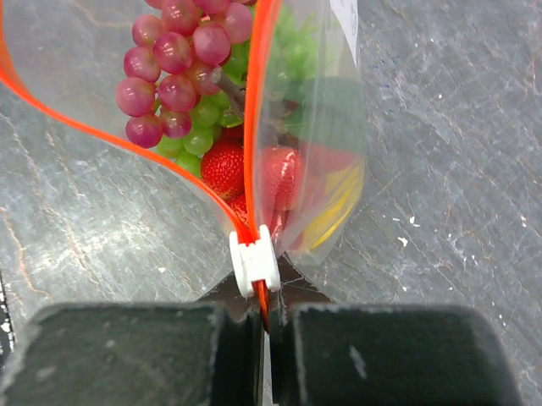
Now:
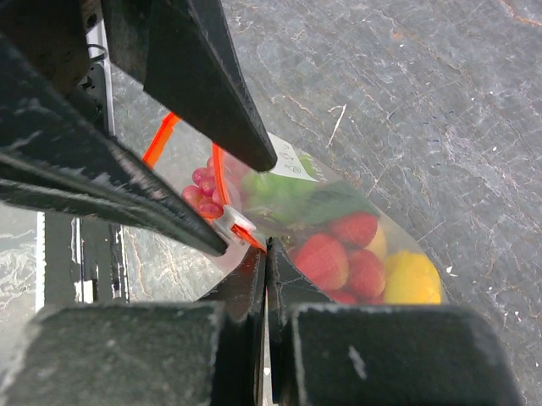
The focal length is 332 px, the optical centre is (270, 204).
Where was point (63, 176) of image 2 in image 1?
moved
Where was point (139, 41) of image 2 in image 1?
moved
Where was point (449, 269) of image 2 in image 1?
[412, 219]
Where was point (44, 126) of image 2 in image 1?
moved
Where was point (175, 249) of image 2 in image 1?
[78, 223]
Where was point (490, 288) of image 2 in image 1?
[449, 235]
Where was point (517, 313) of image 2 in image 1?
[473, 257]
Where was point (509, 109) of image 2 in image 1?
[448, 58]
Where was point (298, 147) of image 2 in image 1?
hidden
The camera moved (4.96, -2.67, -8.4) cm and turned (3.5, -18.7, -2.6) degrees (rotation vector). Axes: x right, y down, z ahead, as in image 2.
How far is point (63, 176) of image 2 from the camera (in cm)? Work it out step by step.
In image 1: it moved, so can't triangulate
Estimated depth ≈ 7.2 cm
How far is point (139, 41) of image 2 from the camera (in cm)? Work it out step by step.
In image 1: it moved, so can't triangulate
Estimated depth ≈ 10.6 cm
